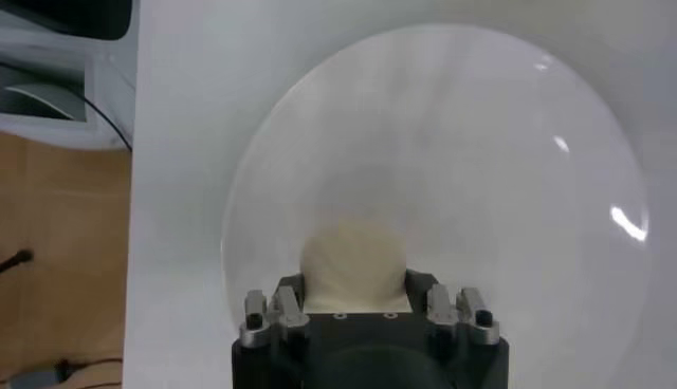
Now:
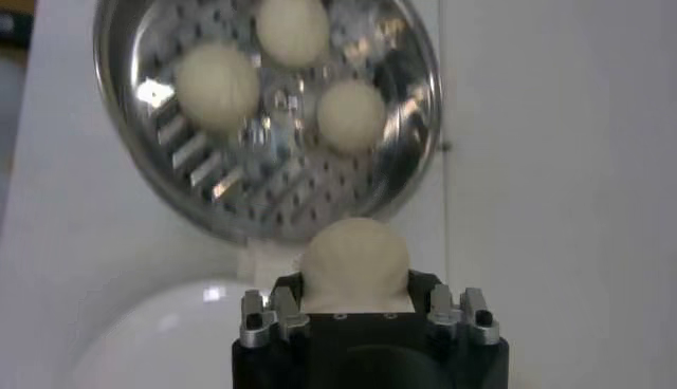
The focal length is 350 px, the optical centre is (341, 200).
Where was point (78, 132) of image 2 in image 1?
out of view
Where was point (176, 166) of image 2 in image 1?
out of view
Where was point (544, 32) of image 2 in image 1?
out of view
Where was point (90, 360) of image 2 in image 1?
[273, 127]
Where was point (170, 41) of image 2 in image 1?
out of view
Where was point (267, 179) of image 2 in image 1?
out of view
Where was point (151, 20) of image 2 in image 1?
out of view
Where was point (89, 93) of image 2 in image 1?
out of view
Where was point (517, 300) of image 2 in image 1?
out of view
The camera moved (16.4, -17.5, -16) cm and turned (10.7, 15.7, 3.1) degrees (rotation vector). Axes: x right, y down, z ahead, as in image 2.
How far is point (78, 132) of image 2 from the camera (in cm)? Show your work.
Same point in image 1: out of view, so can't triangulate
Estimated depth ≈ 41.3 cm
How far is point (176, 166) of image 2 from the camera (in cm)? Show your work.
Same point in image 1: out of view, so can't triangulate
Estimated depth ≈ 31.1 cm
